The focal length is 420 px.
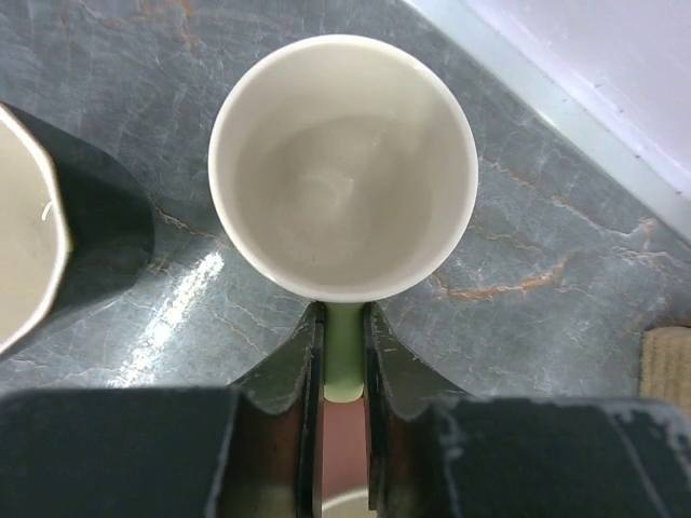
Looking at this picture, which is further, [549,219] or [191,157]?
[549,219]

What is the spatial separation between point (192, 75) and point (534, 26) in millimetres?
186

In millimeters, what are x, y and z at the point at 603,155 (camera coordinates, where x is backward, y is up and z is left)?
(-254, 63, -152)

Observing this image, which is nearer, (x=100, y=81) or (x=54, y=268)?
(x=54, y=268)

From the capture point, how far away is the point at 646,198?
0.853ft

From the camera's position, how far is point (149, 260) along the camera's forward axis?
0.222m

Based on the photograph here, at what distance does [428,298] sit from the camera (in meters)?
0.246

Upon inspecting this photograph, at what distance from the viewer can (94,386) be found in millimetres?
230

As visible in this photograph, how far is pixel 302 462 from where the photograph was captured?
0.244 ft

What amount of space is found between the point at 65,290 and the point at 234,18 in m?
0.170

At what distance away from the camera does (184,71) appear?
0.716 feet

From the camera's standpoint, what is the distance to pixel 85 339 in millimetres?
221

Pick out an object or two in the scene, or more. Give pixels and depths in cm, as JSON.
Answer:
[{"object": "black mug", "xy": [96, 227], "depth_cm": 13.4}, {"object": "pale green mug", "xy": [344, 161], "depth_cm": 20.2}]

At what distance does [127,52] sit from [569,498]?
25.7cm

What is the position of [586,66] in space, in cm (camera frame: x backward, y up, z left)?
(-23.0, 10.7, -12.9)

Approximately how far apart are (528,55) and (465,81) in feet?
0.131

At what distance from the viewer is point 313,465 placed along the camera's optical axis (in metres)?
0.088

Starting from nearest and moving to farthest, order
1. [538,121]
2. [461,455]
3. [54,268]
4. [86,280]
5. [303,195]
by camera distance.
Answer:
[461,455] → [54,268] → [86,280] → [303,195] → [538,121]
